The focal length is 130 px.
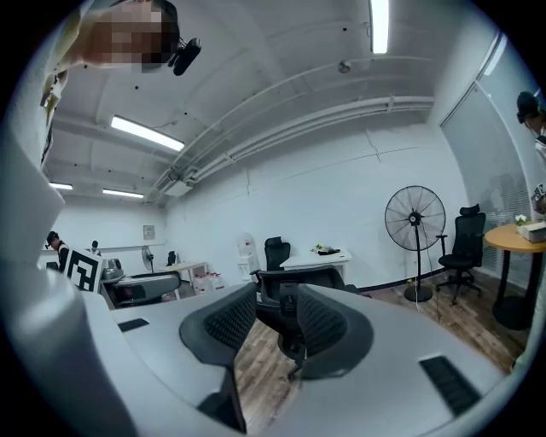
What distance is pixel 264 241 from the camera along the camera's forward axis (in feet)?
9.06

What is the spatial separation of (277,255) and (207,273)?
215.8 cm

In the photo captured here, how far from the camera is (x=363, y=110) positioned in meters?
1.63

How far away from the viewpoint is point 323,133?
2.41 m

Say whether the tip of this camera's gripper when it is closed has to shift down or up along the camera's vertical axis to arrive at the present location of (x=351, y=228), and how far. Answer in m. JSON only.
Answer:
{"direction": "down", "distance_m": 0.107}

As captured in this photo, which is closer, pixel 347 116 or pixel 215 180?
pixel 347 116

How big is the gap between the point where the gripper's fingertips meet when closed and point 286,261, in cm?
209.6

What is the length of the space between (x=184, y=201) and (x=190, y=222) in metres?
0.93

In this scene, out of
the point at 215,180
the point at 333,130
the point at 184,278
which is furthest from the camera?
the point at 184,278

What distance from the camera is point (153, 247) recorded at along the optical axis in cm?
450.6

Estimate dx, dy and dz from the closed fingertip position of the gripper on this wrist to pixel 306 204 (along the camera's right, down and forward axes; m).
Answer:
(0.664, -0.328, 2.334)

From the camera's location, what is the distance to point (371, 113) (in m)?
1.65

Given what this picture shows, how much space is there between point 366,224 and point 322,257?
0.98 meters

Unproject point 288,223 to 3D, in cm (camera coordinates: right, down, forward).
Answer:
(33.1, 8.2, 256.1)

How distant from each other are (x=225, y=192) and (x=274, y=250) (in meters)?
2.03

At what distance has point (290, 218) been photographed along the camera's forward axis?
255.5 centimetres

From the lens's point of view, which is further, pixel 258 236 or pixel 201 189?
pixel 201 189

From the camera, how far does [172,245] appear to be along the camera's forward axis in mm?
4573

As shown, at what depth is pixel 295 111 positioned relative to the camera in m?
2.50

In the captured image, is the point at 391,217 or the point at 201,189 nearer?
the point at 391,217

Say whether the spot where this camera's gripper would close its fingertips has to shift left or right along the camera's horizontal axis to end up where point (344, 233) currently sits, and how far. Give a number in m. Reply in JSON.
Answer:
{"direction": "right", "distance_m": 1.260}

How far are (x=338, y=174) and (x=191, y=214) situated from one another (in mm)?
4372

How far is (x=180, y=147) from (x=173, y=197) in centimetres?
366.6

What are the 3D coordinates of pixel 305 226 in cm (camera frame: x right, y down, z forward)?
(63.3, 14.1, 241.4)

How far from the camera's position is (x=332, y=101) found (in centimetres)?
215.9

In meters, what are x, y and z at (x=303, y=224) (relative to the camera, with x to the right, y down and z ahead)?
(0.590, 0.094, 2.439)

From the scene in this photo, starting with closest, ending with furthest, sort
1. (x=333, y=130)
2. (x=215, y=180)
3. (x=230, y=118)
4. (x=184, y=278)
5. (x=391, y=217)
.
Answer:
(x=391, y=217) → (x=333, y=130) → (x=230, y=118) → (x=215, y=180) → (x=184, y=278)
